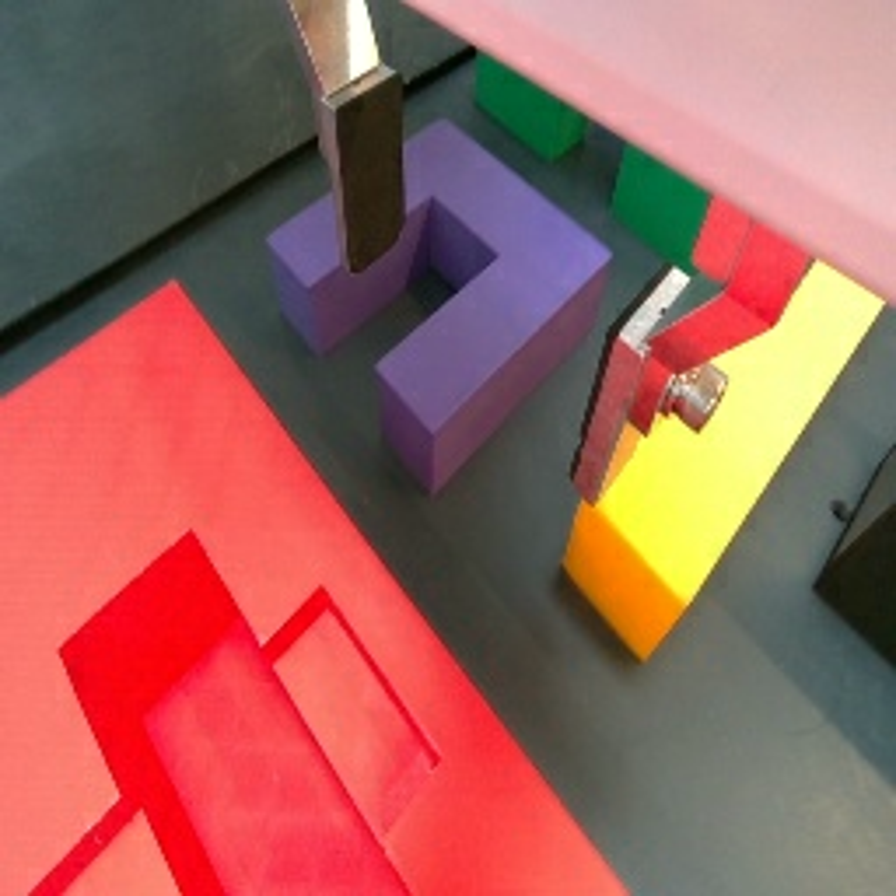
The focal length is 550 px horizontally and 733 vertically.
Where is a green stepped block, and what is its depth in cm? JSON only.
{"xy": [533, 117], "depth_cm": 29.1}
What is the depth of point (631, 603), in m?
0.17
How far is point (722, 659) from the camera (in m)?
0.18
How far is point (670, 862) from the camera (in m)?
0.15
